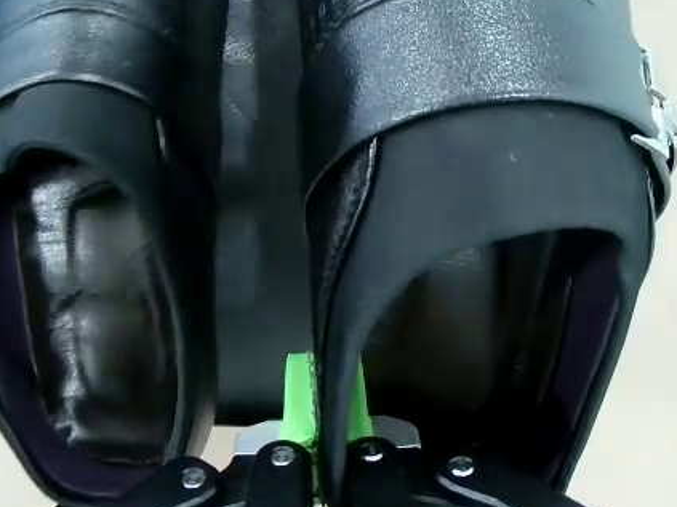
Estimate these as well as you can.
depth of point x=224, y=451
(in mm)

288

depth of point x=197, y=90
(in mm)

142

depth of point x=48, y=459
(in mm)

152

